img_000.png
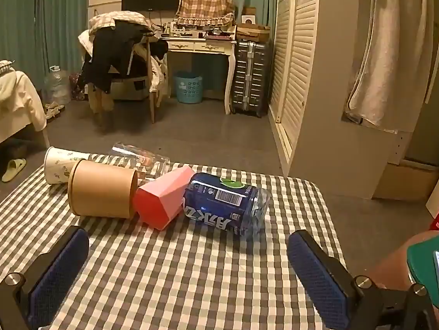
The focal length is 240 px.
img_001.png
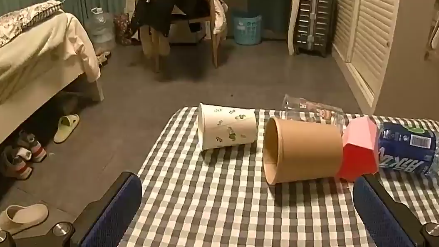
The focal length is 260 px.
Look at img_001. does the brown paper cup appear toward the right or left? Right
